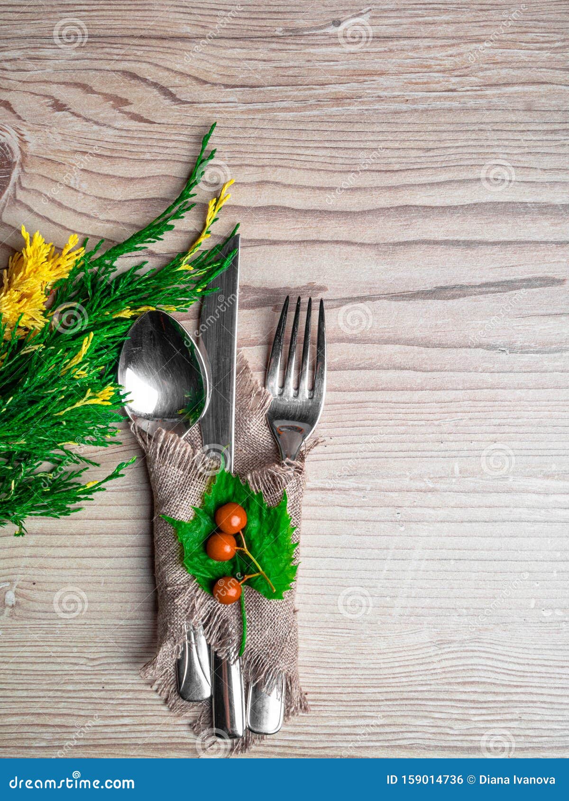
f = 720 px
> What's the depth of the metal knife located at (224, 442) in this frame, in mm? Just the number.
320
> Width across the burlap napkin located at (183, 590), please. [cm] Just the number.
6.3
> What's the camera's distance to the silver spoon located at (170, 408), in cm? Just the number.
32.1
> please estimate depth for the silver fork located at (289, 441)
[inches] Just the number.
12.7
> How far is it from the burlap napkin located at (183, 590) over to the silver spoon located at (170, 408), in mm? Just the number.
80
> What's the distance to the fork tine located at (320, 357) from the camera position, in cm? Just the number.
32.6
